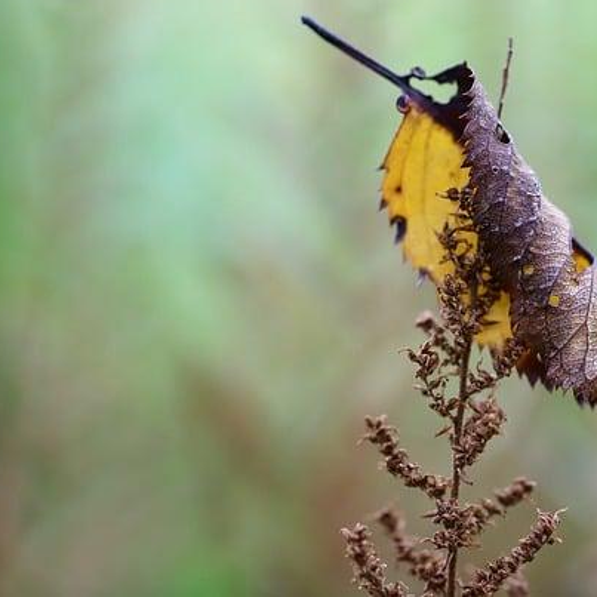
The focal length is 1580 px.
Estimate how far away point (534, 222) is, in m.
0.198
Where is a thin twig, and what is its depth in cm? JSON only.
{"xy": [505, 76], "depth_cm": 20.6}
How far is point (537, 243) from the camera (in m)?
0.199
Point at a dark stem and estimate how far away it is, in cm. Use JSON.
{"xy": [363, 58], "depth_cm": 20.4}
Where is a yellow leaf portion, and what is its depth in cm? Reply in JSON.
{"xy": [428, 205], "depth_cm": 22.0}
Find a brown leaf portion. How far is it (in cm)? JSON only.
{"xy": [557, 282], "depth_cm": 19.8}
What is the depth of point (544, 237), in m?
0.199
